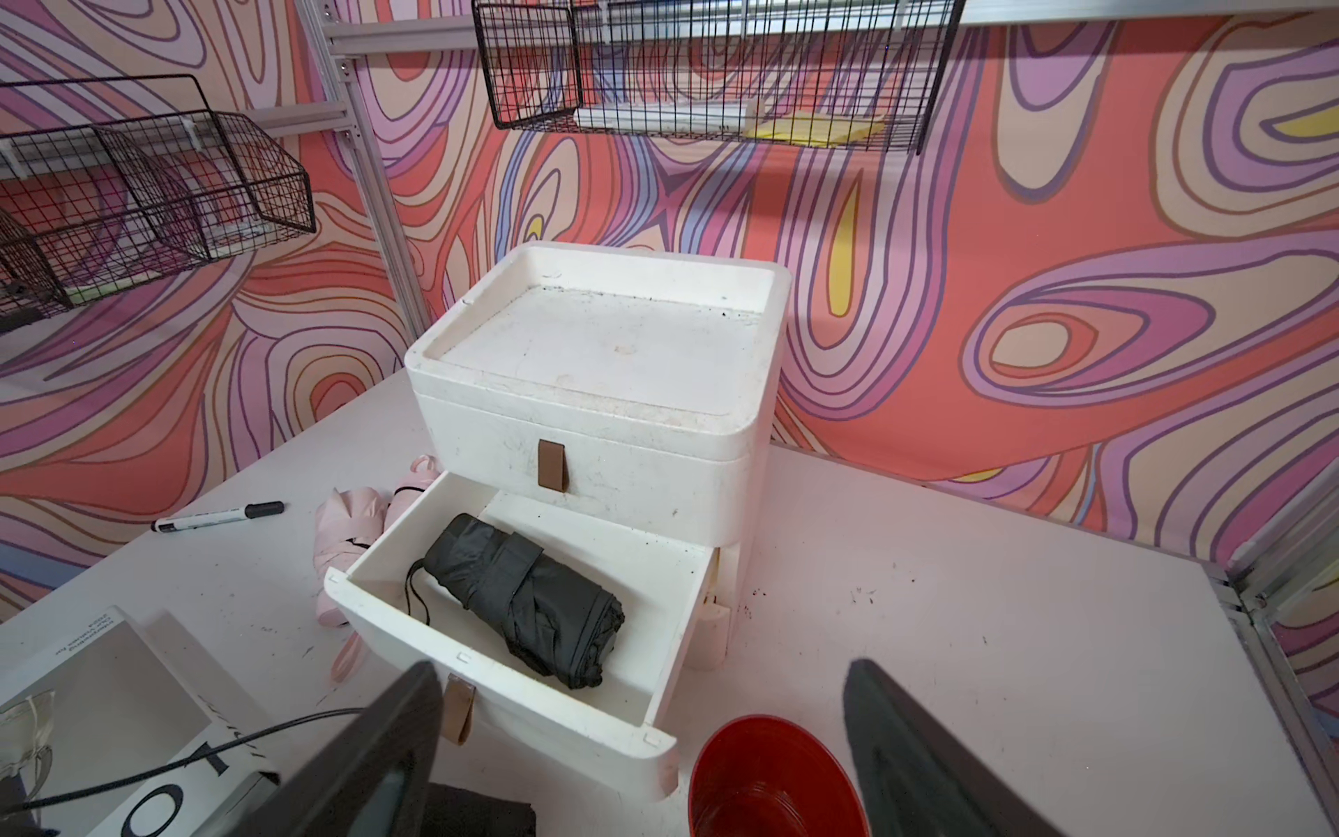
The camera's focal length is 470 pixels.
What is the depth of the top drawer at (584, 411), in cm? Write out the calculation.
Actual span ~ 23.9 cm
Edge pixels: (571, 508), (608, 248)
Span in the image = sqrt((608 - 571)**2 + (508 - 248)**2) = 263 px
Distance = focal length * actual span / span in the image = 470 * 23.9 / 263 = 42.7 cm
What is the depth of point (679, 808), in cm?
35.1
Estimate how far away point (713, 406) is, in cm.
32.3
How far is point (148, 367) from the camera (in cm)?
59.9
